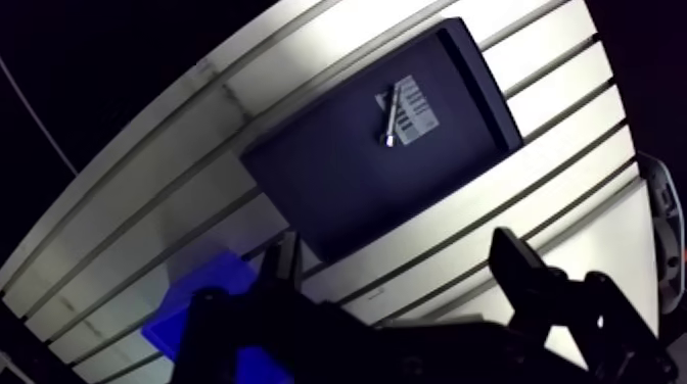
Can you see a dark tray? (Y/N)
Y
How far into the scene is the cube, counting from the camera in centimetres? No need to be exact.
No cube in this image
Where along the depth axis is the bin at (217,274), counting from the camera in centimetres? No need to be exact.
34 cm
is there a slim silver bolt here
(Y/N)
Y
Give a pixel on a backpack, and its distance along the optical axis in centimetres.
Backpack not visible
